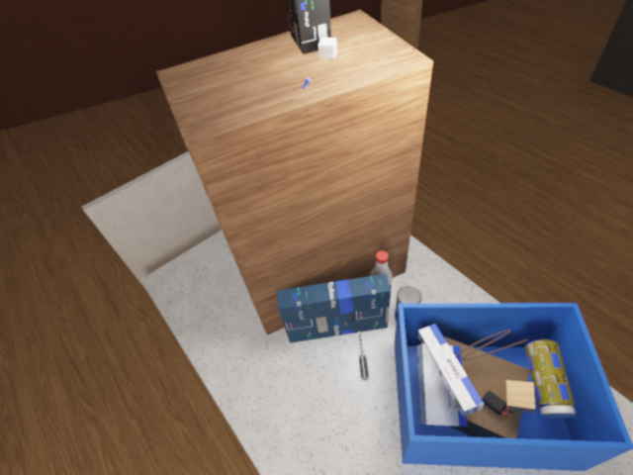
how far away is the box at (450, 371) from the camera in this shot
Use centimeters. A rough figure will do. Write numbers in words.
Eighty-nine centimetres.
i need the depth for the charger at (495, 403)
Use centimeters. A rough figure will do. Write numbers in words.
Ninety centimetres.
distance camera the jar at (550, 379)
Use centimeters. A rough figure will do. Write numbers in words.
Eighty-six centimetres.
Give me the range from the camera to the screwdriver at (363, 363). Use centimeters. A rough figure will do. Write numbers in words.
One hundred nine centimetres.
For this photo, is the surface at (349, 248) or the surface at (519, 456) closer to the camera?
The surface at (519, 456).
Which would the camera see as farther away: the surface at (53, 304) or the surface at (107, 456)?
The surface at (53, 304).
